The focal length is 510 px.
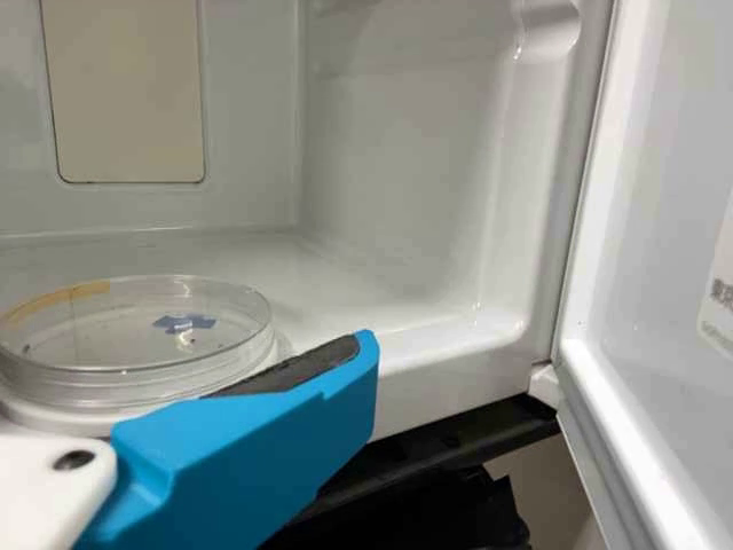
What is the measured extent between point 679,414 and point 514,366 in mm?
118

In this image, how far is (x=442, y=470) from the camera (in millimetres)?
227

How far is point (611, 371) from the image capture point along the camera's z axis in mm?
188

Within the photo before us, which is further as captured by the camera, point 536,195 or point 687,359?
point 536,195

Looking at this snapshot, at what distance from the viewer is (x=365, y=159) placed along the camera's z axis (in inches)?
13.66

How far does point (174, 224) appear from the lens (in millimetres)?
397

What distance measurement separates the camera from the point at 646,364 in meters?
0.161

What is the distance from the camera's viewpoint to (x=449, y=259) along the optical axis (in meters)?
0.288

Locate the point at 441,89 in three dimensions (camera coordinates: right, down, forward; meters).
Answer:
(0.041, -0.100, 0.280)

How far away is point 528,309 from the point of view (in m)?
0.249

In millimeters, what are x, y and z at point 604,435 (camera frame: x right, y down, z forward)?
(75, 51, 164)

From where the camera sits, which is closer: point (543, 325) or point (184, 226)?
point (543, 325)

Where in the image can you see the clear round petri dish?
(116,332)

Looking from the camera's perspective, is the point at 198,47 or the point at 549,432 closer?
the point at 549,432

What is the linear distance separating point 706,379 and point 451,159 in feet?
0.594

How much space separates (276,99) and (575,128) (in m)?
0.254

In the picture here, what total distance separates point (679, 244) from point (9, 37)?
38.0cm

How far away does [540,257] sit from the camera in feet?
0.791
